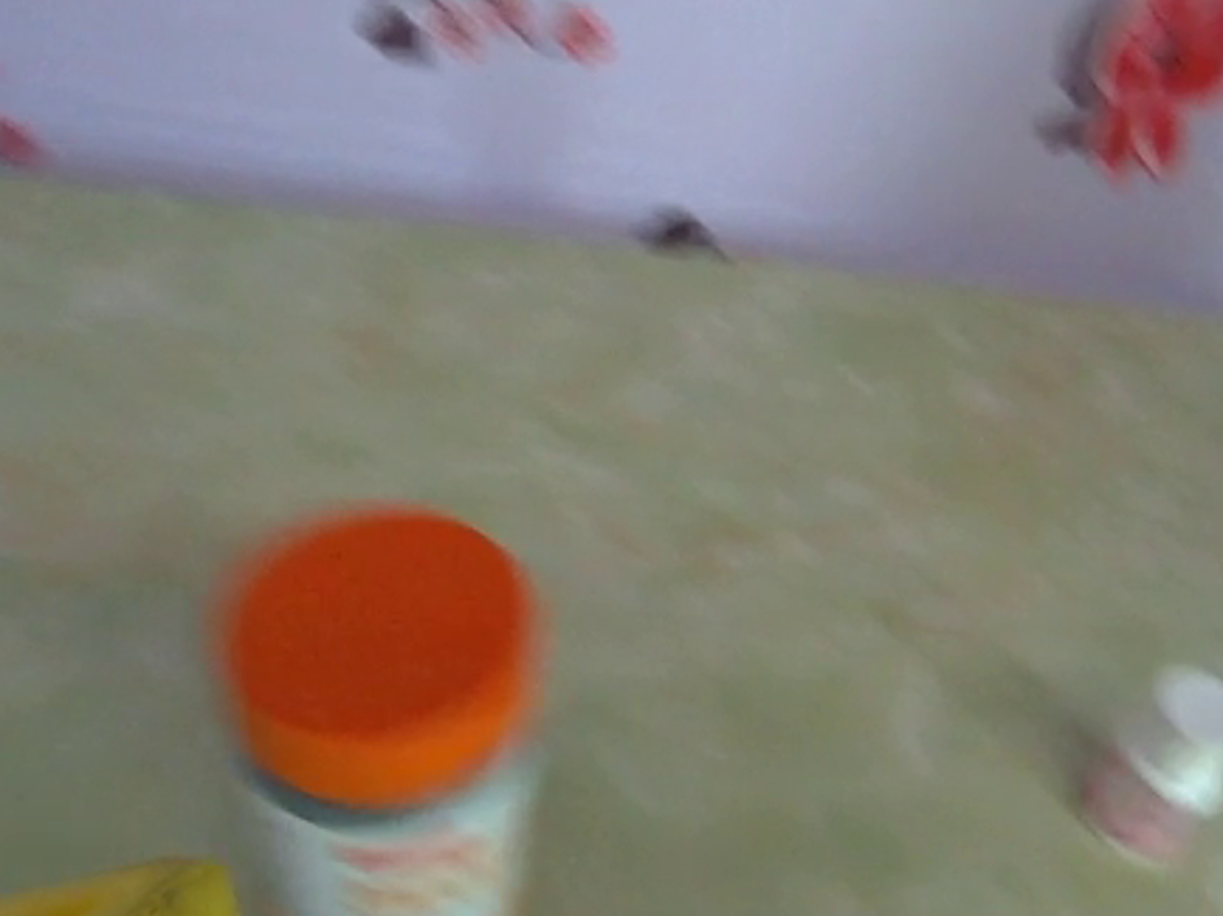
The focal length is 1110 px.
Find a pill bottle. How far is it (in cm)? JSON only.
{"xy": [381, 644], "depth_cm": 18.0}
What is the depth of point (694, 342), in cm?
44.8
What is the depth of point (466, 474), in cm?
36.7
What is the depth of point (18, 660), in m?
0.286
